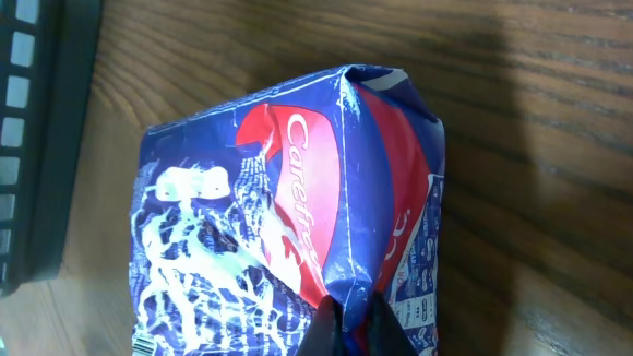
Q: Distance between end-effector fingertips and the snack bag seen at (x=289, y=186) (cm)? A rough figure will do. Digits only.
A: 4
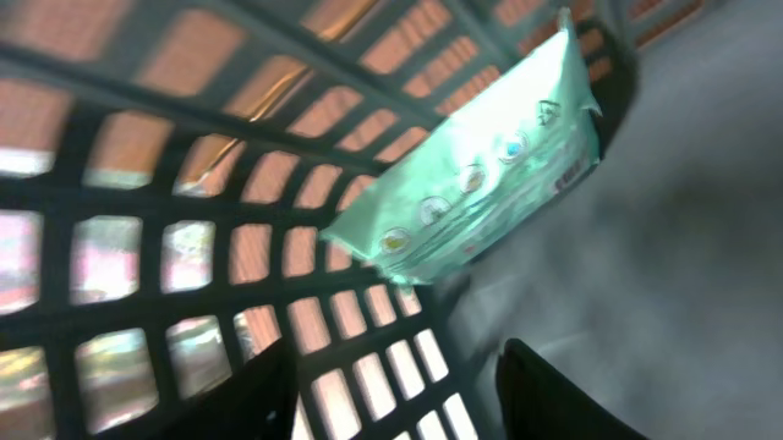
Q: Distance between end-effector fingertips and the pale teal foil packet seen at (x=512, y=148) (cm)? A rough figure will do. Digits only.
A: 8
